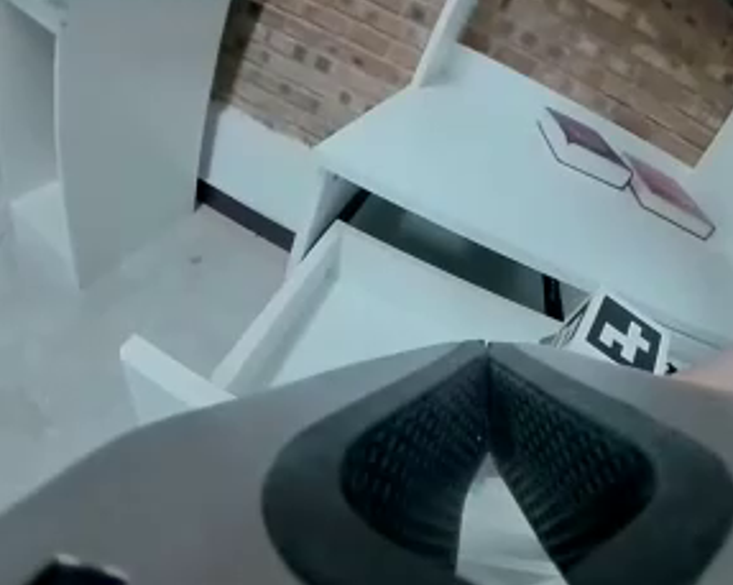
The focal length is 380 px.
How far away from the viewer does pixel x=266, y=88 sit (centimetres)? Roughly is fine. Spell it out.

One hundred five centimetres

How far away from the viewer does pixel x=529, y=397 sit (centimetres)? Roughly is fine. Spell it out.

Nine centimetres

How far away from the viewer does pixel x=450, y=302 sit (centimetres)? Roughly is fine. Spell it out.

Fifty-two centimetres

